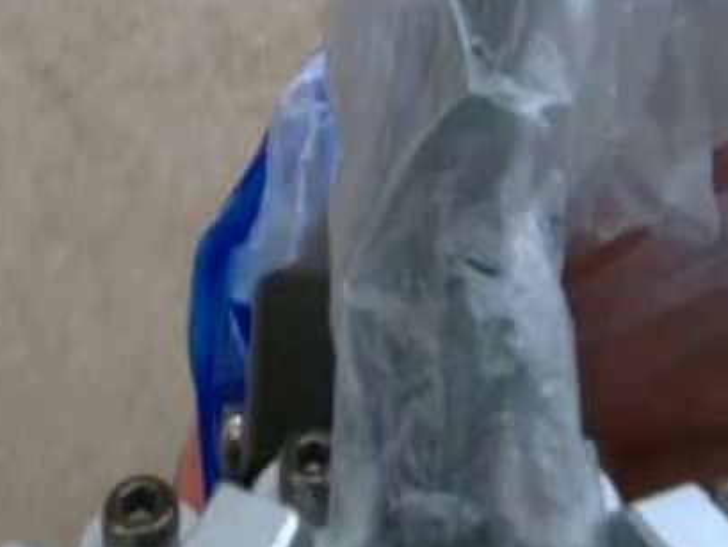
Q1. What's the camera's distance to the surface at (150, 50)?
A. 19 inches
B. 40 inches
A1. A.

Q2. Distance of the surface at (396, 342) relative to the surface at (52, 100)?
A. 10 inches
B. 16 inches
A2. B.

Q3. Find the depth of the surface at (161, 449).
A. 6 inches
B. 17 inches
C. 10 inches
A3. B.

Q4. How much more remote from the camera is the surface at (52, 100) than the surface at (673, 542)?
A. 15 inches
B. 26 inches
A4. A.

Q5. Roughly how far is the surface at (150, 50) from the surface at (632, 348) in the actual scene?
A. 14 inches
B. 9 inches
A5. A.

